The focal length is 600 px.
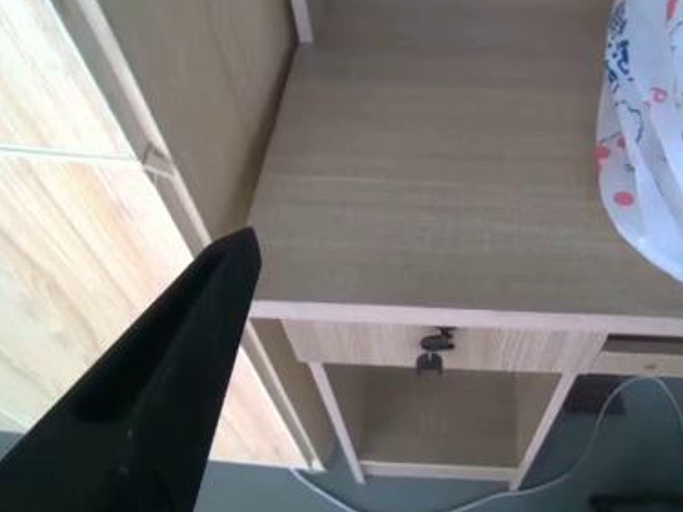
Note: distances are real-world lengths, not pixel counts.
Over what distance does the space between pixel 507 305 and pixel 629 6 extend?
29.3 cm

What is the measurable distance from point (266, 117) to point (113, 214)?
192 millimetres

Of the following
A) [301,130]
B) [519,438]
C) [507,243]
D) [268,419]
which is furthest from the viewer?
[519,438]

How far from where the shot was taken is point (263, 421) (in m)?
0.832

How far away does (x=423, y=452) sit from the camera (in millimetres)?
973

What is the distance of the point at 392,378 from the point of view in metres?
1.058

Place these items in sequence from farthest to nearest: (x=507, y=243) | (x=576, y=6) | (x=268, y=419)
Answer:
(x=268, y=419) > (x=576, y=6) > (x=507, y=243)

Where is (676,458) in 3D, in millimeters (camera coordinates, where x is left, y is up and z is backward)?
(-589, -360, -1007)

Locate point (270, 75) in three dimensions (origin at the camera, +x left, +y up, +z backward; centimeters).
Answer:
(6.8, 17.3, -61.3)

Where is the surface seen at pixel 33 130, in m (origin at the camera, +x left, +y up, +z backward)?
(0.194, 0.079, -0.423)

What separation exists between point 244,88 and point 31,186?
0.188 metres

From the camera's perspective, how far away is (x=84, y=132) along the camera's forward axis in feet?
1.358

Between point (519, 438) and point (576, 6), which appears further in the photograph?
point (519, 438)

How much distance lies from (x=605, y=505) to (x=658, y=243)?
0.732 m

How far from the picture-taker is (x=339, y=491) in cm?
105.9

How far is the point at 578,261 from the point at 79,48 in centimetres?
36.6

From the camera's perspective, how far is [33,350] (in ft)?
2.443

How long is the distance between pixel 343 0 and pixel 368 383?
0.610 m

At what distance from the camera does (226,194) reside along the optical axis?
543 mm

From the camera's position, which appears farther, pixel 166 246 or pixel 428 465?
pixel 428 465

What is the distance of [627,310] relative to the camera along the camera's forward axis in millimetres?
441

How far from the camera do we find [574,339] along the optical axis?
50.7cm

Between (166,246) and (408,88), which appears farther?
(408,88)
